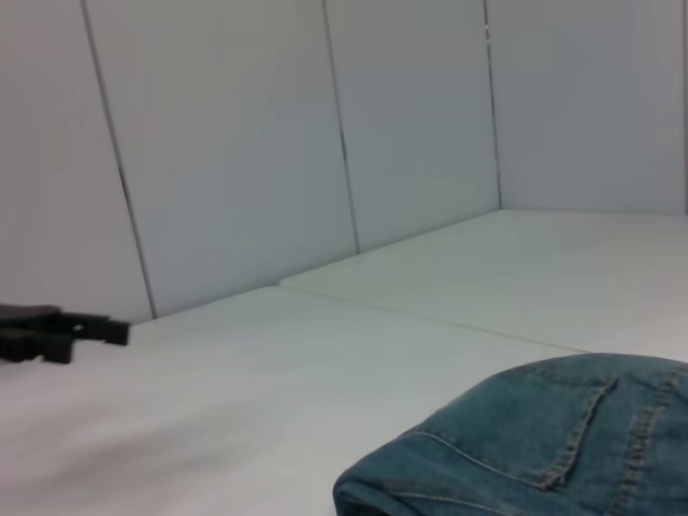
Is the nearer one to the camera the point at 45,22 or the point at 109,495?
the point at 109,495

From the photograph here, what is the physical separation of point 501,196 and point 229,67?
26.50 inches

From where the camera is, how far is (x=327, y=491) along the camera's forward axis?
0.46m

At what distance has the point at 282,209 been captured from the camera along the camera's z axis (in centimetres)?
109.2

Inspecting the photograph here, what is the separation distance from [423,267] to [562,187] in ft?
1.39

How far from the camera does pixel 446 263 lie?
104.3cm

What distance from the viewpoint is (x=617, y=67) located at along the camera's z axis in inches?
45.62

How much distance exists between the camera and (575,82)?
1.23 m

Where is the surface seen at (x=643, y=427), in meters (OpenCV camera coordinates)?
(0.170, 0.098, 0.382)

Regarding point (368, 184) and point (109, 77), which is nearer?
point (109, 77)

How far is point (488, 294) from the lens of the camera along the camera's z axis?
0.85 meters

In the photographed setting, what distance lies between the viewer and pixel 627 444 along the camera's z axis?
1.245 ft

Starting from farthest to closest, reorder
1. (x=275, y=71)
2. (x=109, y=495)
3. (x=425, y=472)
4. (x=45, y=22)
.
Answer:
(x=275, y=71)
(x=45, y=22)
(x=109, y=495)
(x=425, y=472)

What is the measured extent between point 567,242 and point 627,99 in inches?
11.90

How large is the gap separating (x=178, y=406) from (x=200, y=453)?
4.32 inches

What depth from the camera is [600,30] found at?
1.17 meters

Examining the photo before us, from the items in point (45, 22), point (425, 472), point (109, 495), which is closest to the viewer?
point (425, 472)

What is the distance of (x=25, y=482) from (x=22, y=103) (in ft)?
1.70

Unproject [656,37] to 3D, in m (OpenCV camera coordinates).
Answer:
(0.509, -0.371, 1.096)

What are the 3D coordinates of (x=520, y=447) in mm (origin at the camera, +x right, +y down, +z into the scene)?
(105, 117, 407)

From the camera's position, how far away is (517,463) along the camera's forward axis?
0.40 metres

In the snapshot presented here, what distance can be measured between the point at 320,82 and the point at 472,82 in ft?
1.23
